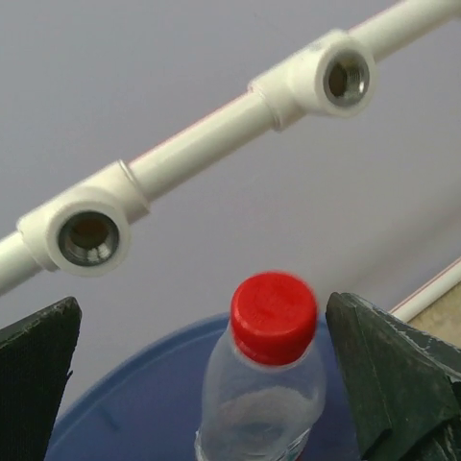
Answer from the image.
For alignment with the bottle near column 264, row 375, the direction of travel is right.
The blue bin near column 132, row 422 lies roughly 7 inches from the fingertips.
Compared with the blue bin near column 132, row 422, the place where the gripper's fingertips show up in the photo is higher.
